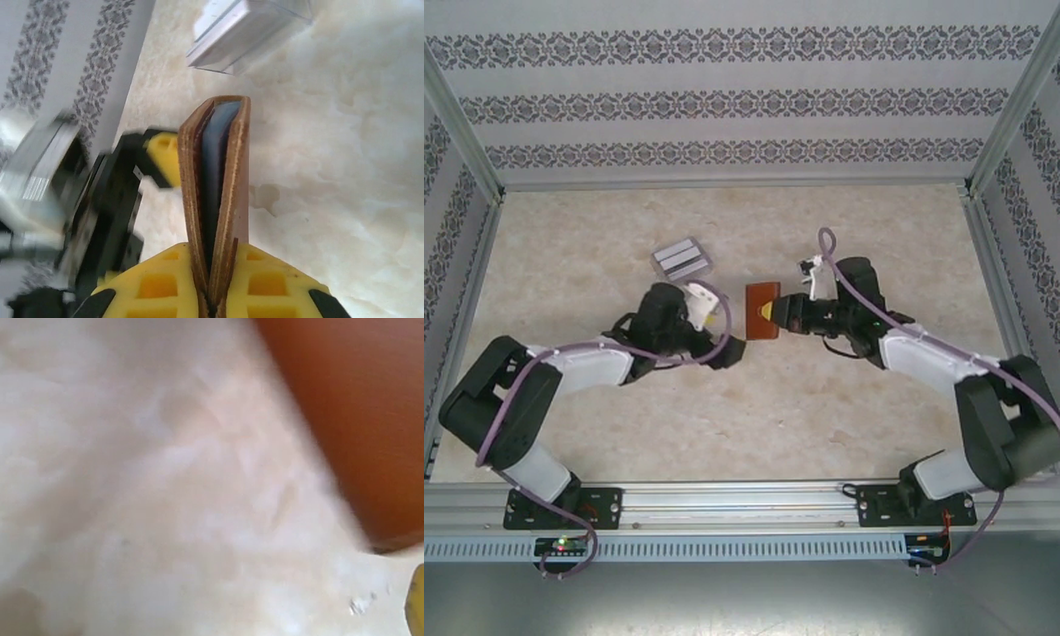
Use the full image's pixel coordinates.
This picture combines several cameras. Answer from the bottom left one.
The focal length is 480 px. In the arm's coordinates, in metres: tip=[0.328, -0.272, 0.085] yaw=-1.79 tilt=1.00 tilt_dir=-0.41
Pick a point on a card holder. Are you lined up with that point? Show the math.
Card holder: at (394, 322)
Going straight down, the gripper lands at: (107, 622)
Gap right in the picture ~ 0.026 m
Gap up in the picture ~ 0.035 m
Picture right, in the arm's axes = (cos(yaw), sin(yaw)) = (cos(-1.79), sin(-1.79)) = (-0.217, -0.976)
Picture up, in the arm's axes = (-sin(yaw), cos(yaw)) = (0.976, -0.217)
Move = gap right * picture right + gap up * picture up = 0.026 * (-0.217, -0.976) + 0.035 * (0.976, -0.217) = (0.029, -0.033) m
New position = tip + move = (0.328, -0.272) + (0.029, -0.033) = (0.357, -0.305) m
Distance to move = sqrt(0.029**2 + (-0.033)**2) = 0.044 m
Lined up (within 0.02 m)? 0.044 >= 0.02, so no
